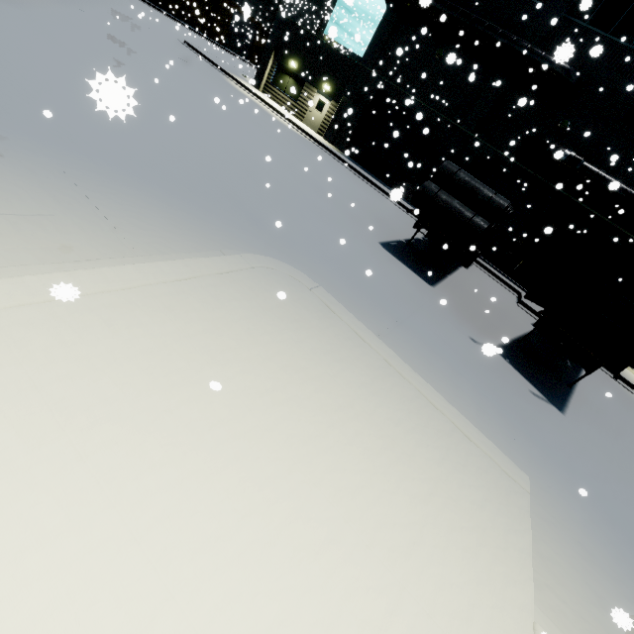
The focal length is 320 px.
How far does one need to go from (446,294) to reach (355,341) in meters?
6.69

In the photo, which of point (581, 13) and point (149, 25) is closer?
point (581, 13)

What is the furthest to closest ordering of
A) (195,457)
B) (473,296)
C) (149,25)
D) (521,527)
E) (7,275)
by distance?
(149,25) > (473,296) > (521,527) > (7,275) > (195,457)

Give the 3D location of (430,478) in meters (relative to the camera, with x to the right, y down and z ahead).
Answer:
(1.28, 1.83, 3.58)

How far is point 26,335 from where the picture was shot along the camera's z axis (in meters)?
2.50

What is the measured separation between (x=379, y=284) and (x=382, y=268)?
4.06 feet

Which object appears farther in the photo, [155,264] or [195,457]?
[155,264]

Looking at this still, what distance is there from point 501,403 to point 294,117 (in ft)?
81.9

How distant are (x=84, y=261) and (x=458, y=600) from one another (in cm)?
500

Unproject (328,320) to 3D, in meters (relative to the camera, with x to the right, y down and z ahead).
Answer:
(0.18, 0.05, 4.97)

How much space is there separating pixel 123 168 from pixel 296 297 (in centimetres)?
407

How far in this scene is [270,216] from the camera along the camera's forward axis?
25.3ft

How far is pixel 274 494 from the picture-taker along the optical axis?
2572 mm

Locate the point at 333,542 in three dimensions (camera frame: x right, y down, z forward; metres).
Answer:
(0.13, 1.81, 2.54)

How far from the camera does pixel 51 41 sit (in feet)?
29.6

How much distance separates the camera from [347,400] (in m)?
3.83

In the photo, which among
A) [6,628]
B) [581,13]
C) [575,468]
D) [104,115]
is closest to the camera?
[6,628]

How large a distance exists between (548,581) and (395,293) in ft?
19.1

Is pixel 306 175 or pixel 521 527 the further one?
pixel 306 175

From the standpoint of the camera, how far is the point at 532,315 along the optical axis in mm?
15070

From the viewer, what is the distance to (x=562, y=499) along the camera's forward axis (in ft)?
16.7

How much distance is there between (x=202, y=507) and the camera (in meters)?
2.24

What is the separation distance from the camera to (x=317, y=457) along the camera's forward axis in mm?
3043
